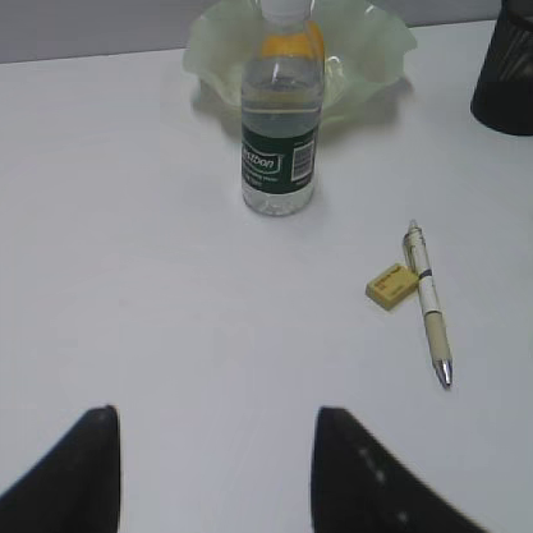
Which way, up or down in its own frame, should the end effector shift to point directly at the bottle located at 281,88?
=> up
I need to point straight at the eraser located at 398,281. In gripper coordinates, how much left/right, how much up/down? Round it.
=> 13 centimetres to the right and 8 centimetres down
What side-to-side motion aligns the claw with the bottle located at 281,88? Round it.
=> 5 centimetres to the right
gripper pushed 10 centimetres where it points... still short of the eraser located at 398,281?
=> yes
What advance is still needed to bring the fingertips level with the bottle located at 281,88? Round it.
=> about 35 centimetres
